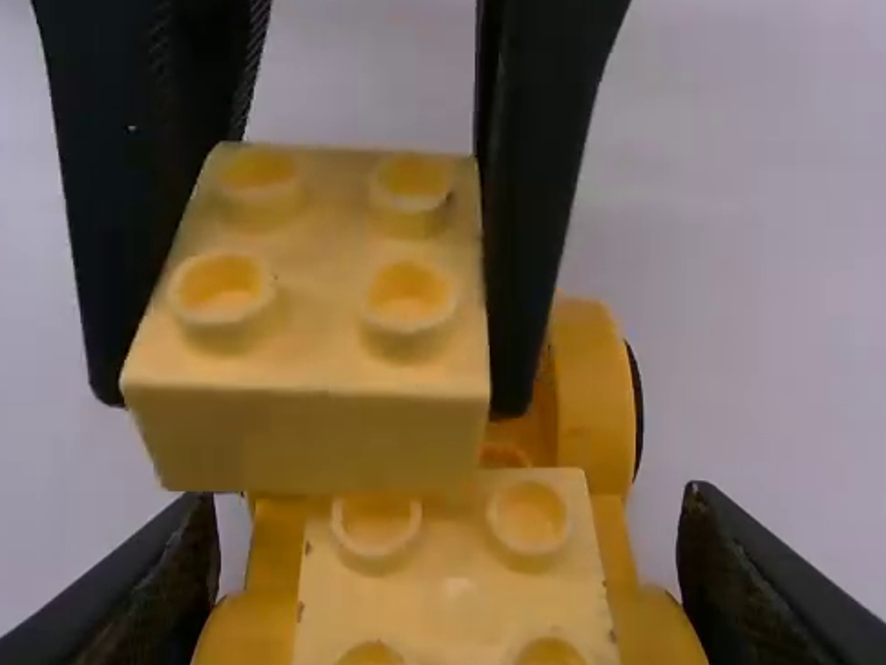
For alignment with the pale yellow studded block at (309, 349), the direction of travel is left.
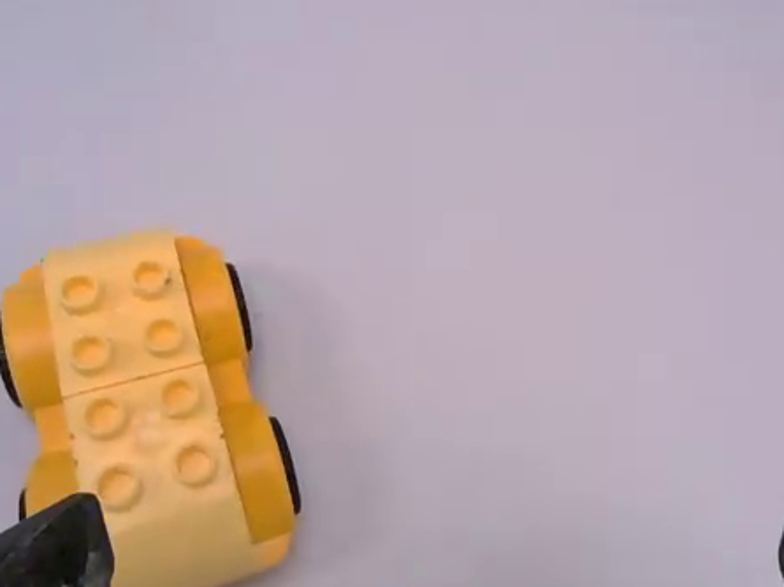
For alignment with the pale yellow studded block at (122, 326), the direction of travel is left.
